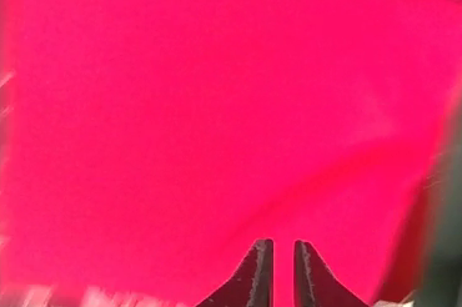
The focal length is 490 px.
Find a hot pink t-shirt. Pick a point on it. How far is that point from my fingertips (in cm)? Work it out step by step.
Where the fingertips would meet: at (282, 253), depth ≈ 14.9 cm
Hot pink t-shirt: at (224, 85), depth ≈ 27.3 cm
Forward = object depth − fingertip depth = 27.3 − 14.9 = 12.4 cm
Right of the fingertips ≈ -3.4 cm
Down from the fingertips ≈ -7.8 cm
Straight-line distance = √(forward² + right² + down²) = √(12.4² + (-3.4)² + (-7.8)²) = 15.0 cm
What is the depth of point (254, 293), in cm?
10.1
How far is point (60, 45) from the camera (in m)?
0.27
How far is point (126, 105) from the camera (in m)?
0.28
